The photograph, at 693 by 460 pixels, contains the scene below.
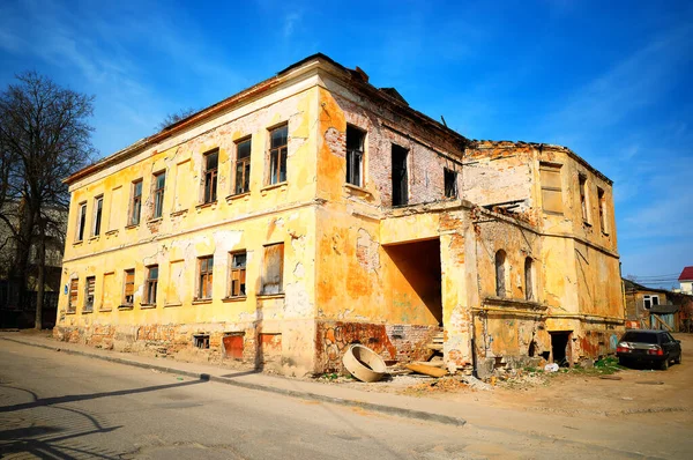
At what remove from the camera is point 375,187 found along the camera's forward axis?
15984mm

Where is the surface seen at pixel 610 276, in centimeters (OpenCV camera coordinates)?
(1121, 199, 2148)

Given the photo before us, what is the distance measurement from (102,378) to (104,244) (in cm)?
1246

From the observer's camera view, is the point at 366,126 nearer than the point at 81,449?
No

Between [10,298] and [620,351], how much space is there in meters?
36.0

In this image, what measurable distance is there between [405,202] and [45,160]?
73.8ft

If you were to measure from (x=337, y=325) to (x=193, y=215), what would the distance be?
7.43m

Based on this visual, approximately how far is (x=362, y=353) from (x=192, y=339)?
626cm

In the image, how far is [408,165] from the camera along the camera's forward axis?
694 inches

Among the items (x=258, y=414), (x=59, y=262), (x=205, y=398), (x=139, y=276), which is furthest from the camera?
(x=59, y=262)

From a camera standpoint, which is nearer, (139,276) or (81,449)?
(81,449)

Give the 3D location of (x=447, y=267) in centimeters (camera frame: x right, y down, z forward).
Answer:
(278, 103, 1390)

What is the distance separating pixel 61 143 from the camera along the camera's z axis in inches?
1153

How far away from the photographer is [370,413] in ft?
29.0

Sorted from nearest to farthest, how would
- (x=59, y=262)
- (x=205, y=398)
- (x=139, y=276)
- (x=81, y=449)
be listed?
(x=81, y=449)
(x=205, y=398)
(x=139, y=276)
(x=59, y=262)

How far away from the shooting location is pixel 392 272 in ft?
51.7

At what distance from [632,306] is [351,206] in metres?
36.4

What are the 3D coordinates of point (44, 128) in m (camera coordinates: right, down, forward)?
(-17.31, -5.79, 28.98)

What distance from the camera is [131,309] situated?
1991cm

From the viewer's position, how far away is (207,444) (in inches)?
231

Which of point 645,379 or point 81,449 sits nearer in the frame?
point 81,449

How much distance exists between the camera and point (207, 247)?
1709 centimetres

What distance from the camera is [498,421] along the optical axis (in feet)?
26.8
